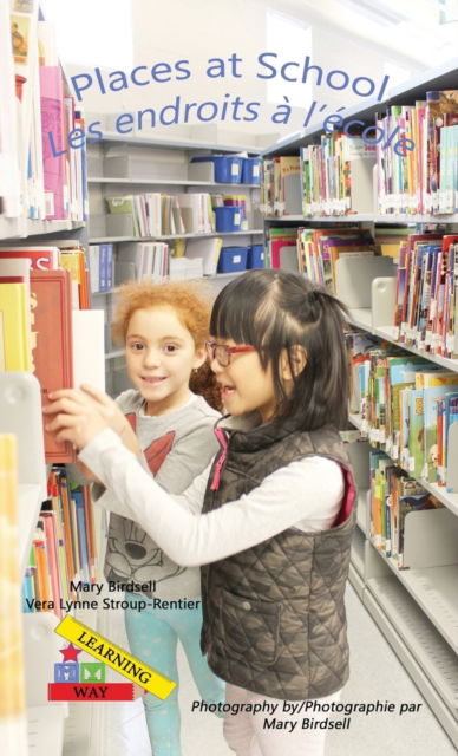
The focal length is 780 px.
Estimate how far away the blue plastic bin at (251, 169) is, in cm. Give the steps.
Opposite edges: (251, 157), (251, 185)
Real size ≈ 26.8 cm
Size in pixels = 185 - 157 = 28 px
Depth = focal length × real size / size in pixels = 780 × 26.8 / 28 = 746.6 cm
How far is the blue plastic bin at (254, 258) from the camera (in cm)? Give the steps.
Opposite edges: (256, 244), (256, 269)
Real size ≈ 24.1 cm
Size in pixels = 269 - 244 = 25 px
Depth = focal length × real size / size in pixels = 780 × 24.1 / 25 = 751.9 cm
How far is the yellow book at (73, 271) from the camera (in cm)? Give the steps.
Opposite edges: (73, 249), (73, 309)
Real size ≈ 14.5 cm
Size in pixels = 309 - 249 = 60 px
Depth = focal length × real size / size in pixels = 780 × 14.5 / 60 = 188.5 cm
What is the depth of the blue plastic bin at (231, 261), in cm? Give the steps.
Opposite edges: (218, 260), (247, 260)
Real size ≈ 27.1 cm
Size in pixels = 247 - 218 = 29 px
Depth = focal length × real size / size in pixels = 780 × 27.1 / 29 = 728.9 cm
